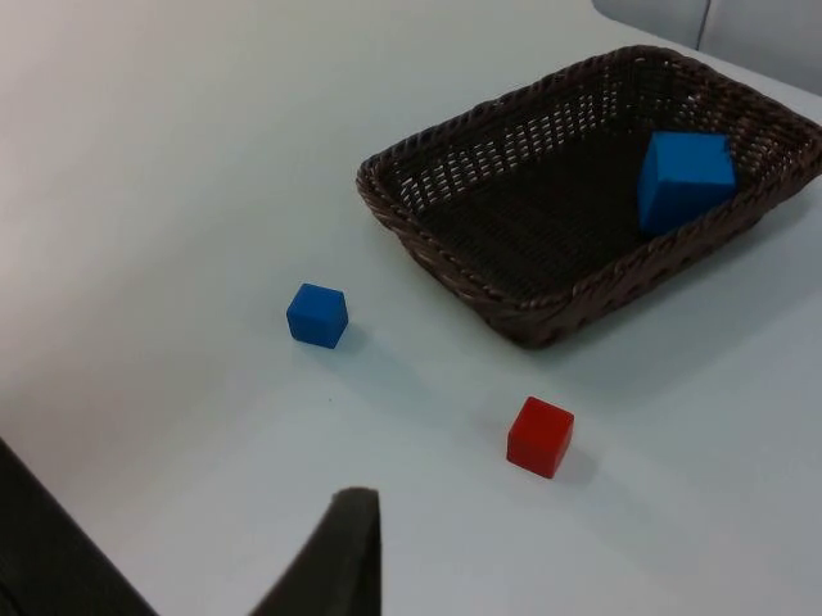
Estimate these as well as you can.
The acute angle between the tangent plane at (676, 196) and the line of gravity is 3°.
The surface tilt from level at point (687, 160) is 3°.
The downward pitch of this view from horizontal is 47°.
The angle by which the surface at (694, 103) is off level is 67°.
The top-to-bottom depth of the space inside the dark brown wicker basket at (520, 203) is 5.4 centimeters.
